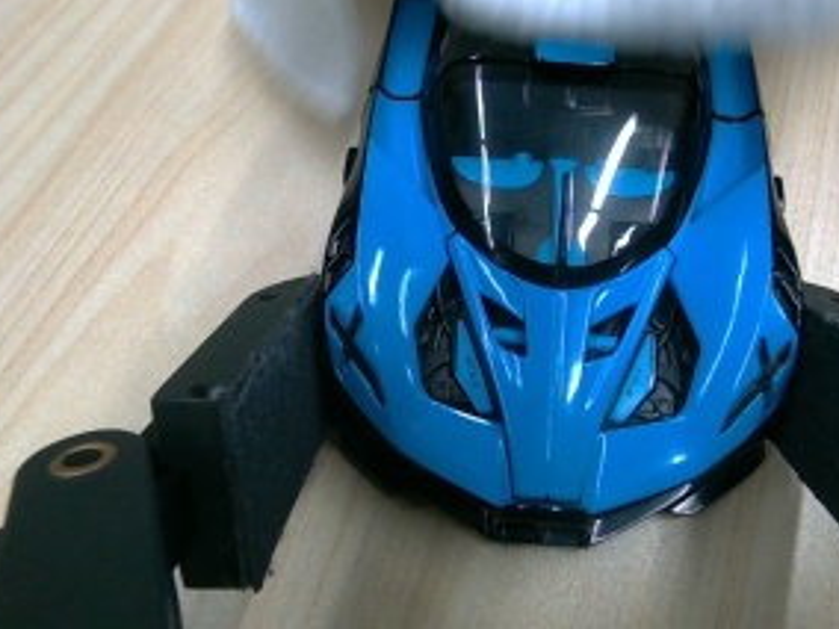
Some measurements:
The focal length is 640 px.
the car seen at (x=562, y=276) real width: 6.0 centimetres.
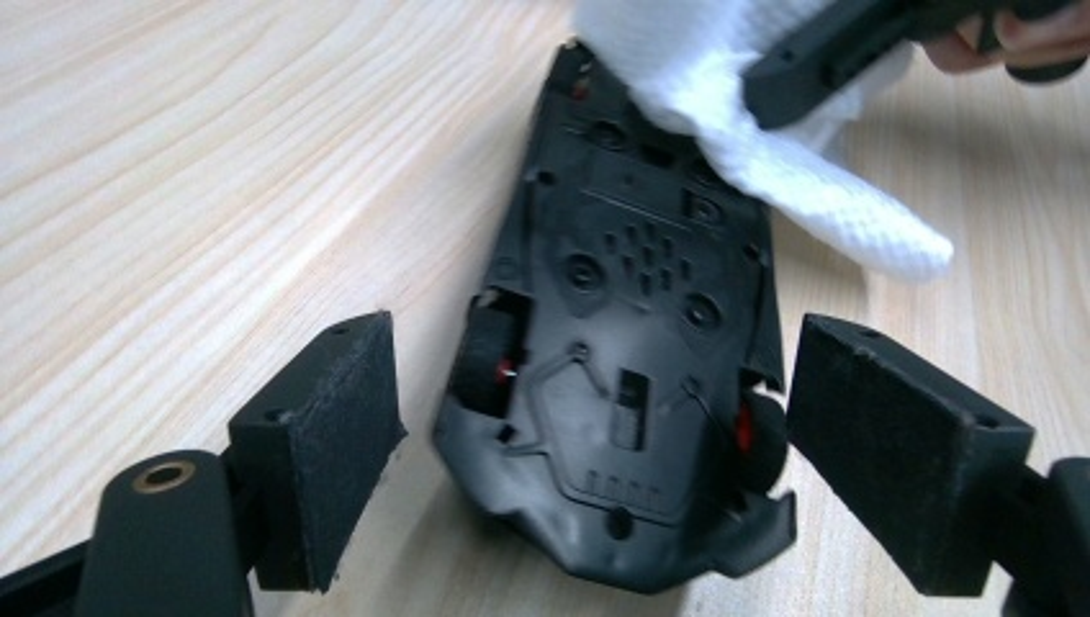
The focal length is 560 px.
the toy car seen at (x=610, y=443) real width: 5.7 centimetres.
